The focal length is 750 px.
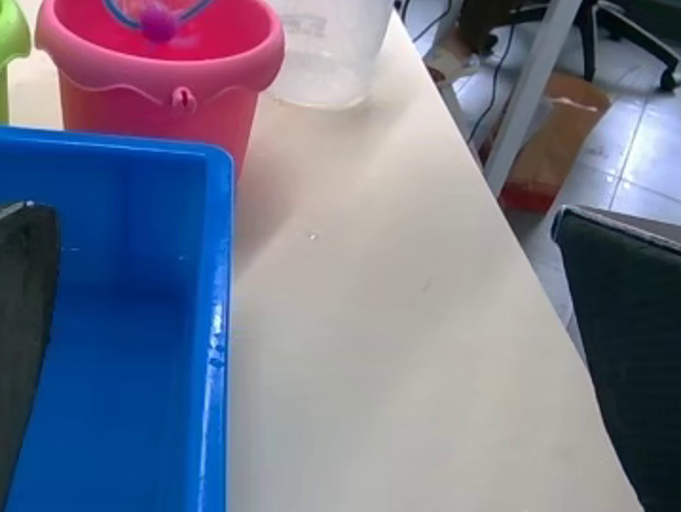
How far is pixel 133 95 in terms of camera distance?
297 millimetres

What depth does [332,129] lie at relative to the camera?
18.85 inches

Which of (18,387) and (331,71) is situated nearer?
(18,387)

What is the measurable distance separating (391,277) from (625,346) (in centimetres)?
28.0

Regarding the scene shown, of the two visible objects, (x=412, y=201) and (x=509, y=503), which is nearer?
(x=509, y=503)

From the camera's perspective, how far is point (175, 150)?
0.280m

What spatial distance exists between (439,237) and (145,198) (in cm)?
17.5

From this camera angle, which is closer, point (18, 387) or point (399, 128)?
point (18, 387)

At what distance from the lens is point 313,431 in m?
0.285

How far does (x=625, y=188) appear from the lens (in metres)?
1.848

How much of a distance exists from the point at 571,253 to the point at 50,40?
0.265m

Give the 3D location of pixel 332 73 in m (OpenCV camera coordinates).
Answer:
(-0.006, -0.120, 0.490)

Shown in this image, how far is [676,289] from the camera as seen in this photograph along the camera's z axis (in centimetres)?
7.7

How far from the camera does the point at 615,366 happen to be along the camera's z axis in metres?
0.092

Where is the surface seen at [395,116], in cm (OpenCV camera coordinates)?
(3.6, -9.4, 50.8)

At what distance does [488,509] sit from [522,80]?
1.236 meters

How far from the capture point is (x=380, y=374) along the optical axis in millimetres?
317

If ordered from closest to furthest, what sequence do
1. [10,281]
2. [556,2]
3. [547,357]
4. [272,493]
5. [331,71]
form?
[10,281]
[272,493]
[547,357]
[331,71]
[556,2]

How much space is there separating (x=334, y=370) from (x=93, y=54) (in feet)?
0.533

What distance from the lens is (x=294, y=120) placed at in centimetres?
47.8

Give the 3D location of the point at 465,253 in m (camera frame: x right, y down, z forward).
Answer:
(0.064, -0.002, 0.399)

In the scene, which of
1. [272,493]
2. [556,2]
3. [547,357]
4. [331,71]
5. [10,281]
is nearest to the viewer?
[10,281]

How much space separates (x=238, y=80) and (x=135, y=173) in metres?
0.066
